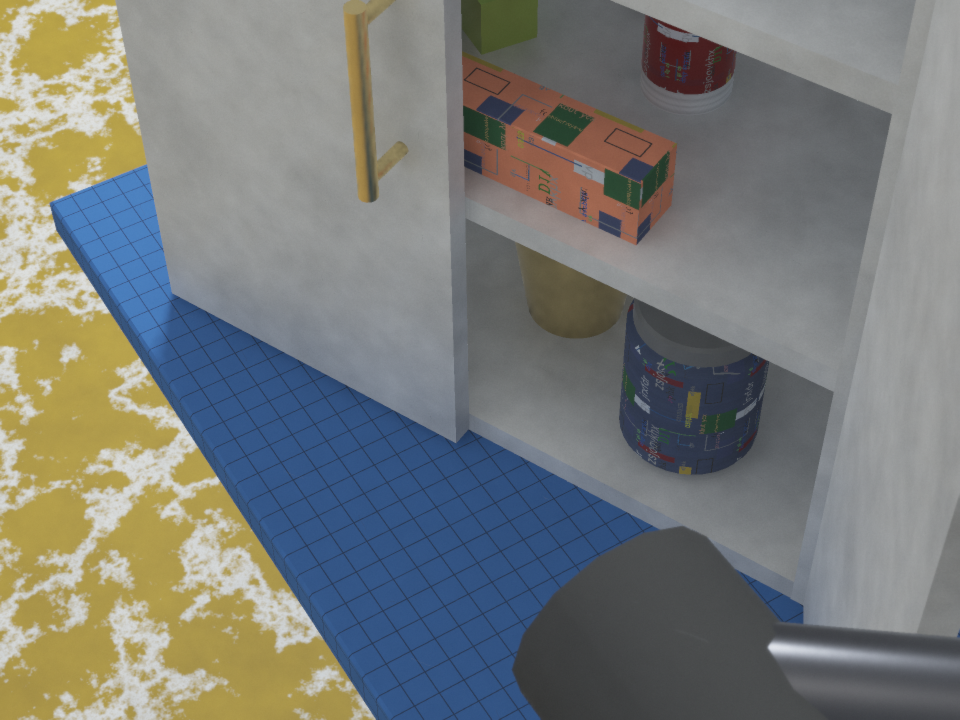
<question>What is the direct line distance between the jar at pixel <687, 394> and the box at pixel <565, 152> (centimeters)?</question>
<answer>16.5</answer>
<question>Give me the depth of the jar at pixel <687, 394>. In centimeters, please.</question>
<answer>101.8</answer>
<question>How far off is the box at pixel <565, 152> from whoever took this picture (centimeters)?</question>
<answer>93.5</answer>
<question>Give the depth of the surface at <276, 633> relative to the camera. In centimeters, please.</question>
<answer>184.6</answer>
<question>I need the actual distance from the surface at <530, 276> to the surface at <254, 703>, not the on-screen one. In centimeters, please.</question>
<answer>81.5</answer>
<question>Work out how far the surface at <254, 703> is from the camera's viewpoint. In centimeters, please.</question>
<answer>179.3</answer>
